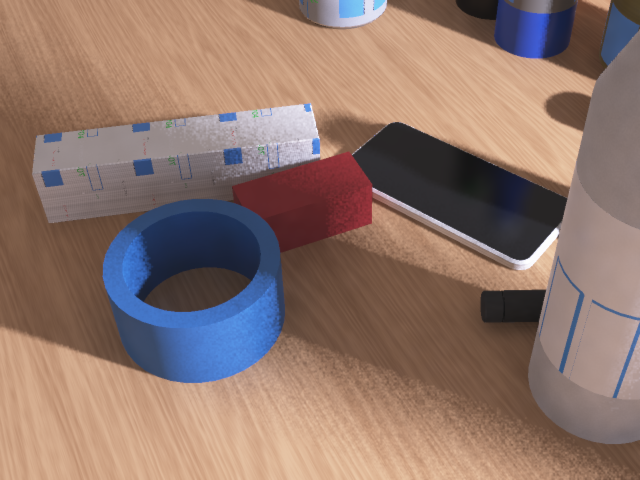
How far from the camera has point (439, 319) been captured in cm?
51.7

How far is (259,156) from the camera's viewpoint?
1.868 ft

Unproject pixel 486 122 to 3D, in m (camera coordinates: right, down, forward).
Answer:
(0.120, -0.085, 0.643)

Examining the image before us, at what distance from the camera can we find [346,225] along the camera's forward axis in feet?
1.85

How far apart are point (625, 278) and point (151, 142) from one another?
0.32m

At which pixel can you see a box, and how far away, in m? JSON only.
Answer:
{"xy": [168, 160], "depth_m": 0.560}

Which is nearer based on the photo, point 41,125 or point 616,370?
point 616,370

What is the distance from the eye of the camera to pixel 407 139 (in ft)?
2.03

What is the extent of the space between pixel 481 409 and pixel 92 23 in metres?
0.48

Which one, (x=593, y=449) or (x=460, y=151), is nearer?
(x=593, y=449)

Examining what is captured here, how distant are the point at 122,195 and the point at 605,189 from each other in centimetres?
32.6

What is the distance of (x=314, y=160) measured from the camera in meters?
0.58

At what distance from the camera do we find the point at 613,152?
0.34 metres

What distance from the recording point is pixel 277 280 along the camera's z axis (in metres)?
0.48

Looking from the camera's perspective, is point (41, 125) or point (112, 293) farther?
point (41, 125)

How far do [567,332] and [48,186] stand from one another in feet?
1.08

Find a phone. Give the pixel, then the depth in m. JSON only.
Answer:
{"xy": [462, 195], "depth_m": 0.578}

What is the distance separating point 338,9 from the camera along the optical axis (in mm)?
717

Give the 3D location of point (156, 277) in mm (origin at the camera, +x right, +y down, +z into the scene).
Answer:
(-99, 23, 537)
